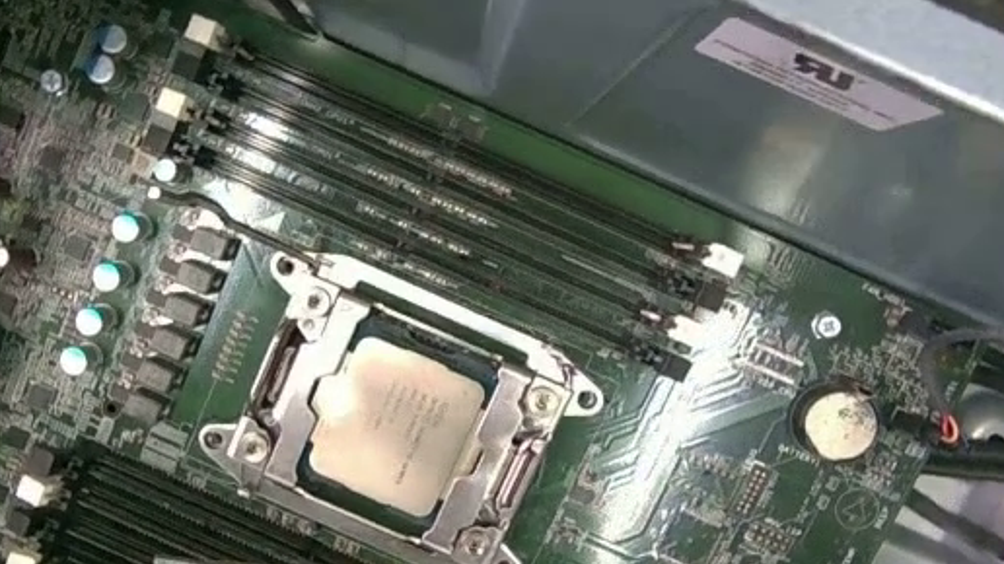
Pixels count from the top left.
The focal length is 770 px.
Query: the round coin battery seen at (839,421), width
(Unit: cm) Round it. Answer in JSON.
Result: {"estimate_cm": 2}
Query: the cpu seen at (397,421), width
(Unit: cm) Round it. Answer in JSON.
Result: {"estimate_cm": 5}
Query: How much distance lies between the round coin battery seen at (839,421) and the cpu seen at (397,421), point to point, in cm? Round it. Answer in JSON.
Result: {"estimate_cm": 12}
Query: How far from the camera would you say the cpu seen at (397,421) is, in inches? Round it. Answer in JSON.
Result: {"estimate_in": 9}
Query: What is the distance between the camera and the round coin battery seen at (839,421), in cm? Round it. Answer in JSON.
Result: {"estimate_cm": 21}
